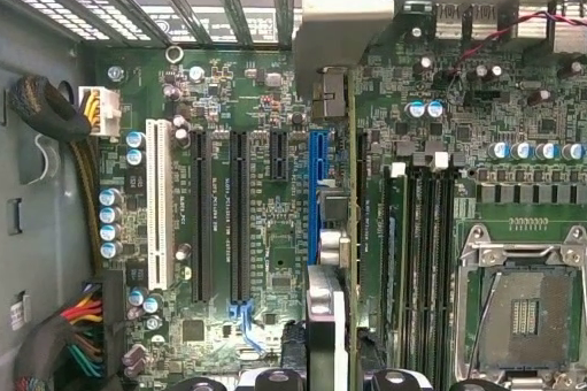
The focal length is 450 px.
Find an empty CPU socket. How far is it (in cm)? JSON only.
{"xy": [524, 312], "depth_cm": 24.9}
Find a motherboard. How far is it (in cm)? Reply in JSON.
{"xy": [249, 92], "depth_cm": 23.7}
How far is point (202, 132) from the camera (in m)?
0.230
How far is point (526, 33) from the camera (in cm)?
21.1
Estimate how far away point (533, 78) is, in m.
0.241
